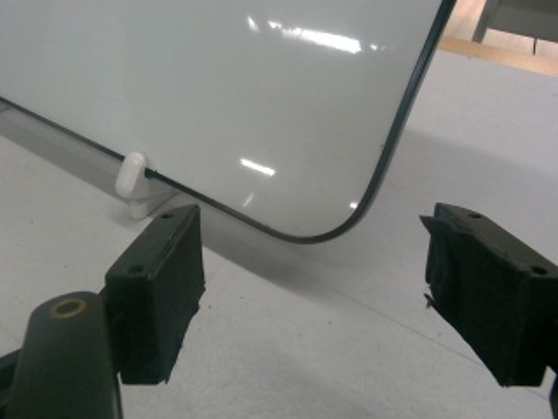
the whiteboard located at (x=175, y=96) distance to camera:
18 centimeters
greater camera distance (the surface at (x=175, y=322), the surface at (x=279, y=63)):
The surface at (x=279, y=63)
sensor-to-surface at (x=455, y=367) distance:
15 centimeters
more distant: the surface at (x=339, y=191) or the surface at (x=107, y=243):
The surface at (x=107, y=243)
measured distance the whiteboard located at (x=175, y=96) to the surface at (x=175, y=322):
13 centimeters
depth order the surface at (x=143, y=164) vs the surface at (x=28, y=178) - farther:
The surface at (x=28, y=178)
